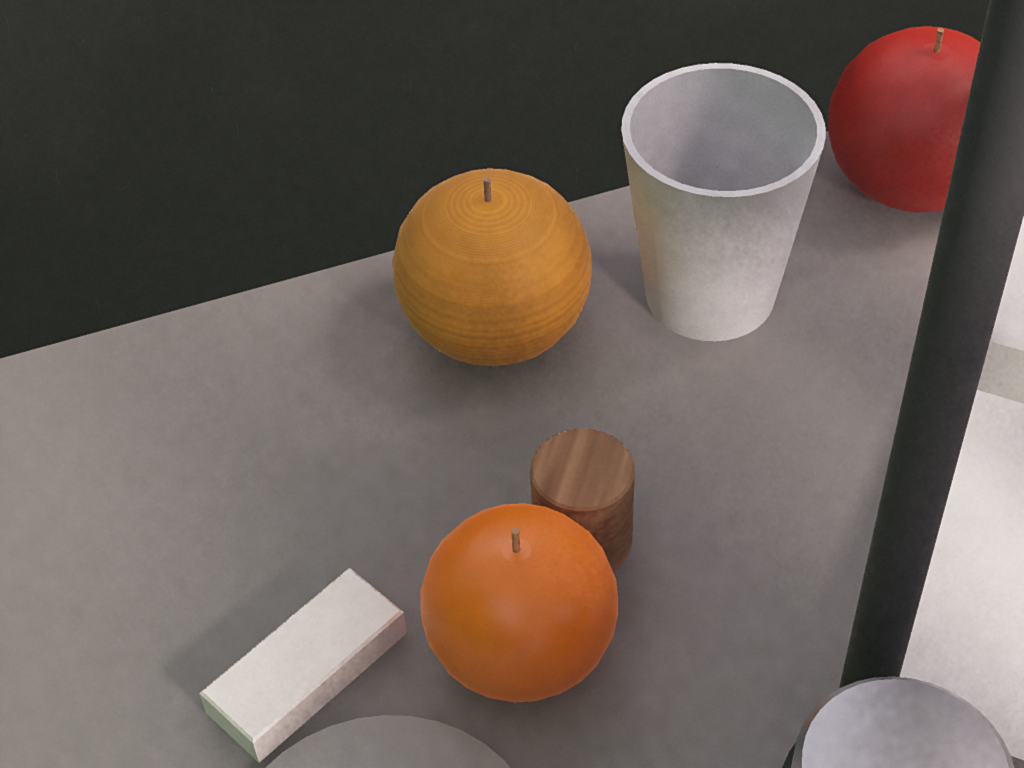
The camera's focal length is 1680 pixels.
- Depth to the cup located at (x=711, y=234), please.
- about 60.1 centimeters
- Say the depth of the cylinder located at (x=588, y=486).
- about 55.9 centimeters
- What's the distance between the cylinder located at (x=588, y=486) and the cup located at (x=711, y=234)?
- about 10.8 centimeters
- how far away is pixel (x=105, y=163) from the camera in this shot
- about 94.1 centimeters
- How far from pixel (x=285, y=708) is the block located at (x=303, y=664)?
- about 1.7 centimeters
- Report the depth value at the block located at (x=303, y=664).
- about 55.0 centimeters
